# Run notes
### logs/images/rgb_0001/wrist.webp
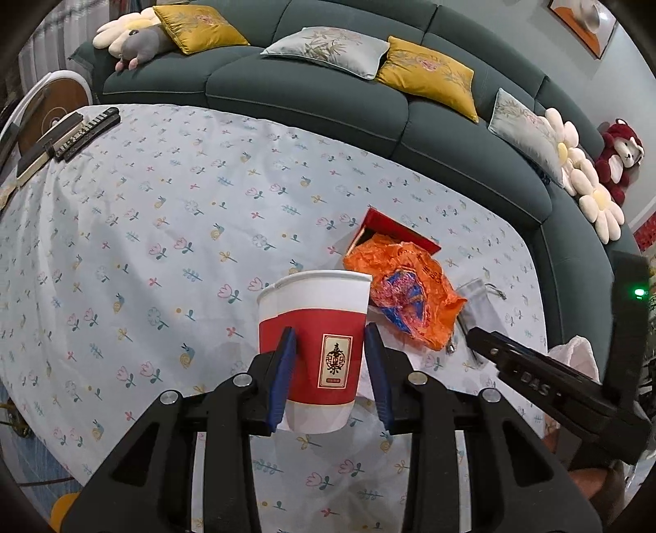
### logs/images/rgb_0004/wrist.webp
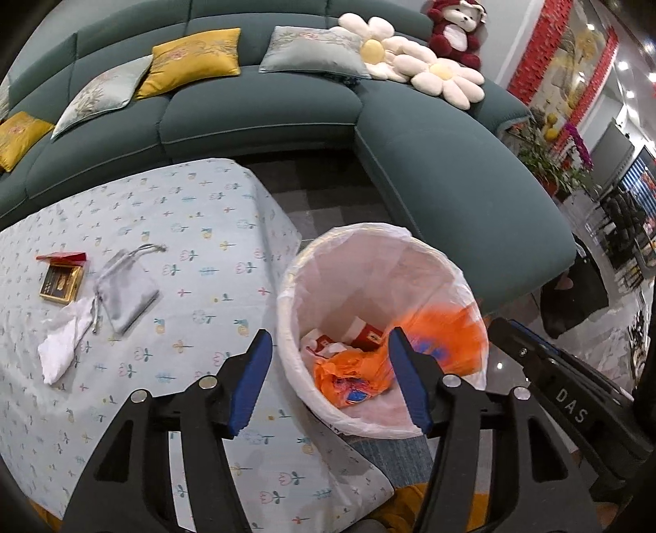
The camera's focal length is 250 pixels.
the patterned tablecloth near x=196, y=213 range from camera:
316 millimeters
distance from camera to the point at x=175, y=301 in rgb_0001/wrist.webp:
208 millimeters
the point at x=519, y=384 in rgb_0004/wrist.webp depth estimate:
712 millimeters
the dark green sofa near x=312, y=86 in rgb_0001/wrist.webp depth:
649 millimeters
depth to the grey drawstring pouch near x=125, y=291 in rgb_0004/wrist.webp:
231 millimeters
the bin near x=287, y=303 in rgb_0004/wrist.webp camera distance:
237 millimeters
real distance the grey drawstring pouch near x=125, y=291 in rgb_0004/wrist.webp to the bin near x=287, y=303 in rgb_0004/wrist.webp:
206 millimeters
